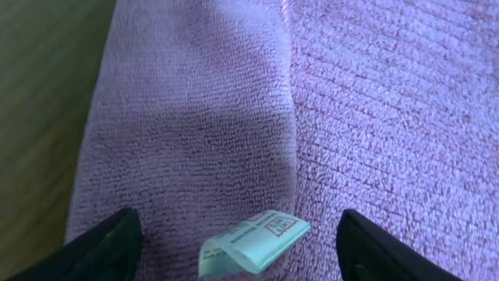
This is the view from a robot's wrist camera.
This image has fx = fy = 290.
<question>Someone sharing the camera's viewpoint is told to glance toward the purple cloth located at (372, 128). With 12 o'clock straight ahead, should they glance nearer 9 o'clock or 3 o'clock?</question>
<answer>3 o'clock</answer>
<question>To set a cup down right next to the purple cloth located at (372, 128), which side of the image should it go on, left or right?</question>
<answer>right</answer>
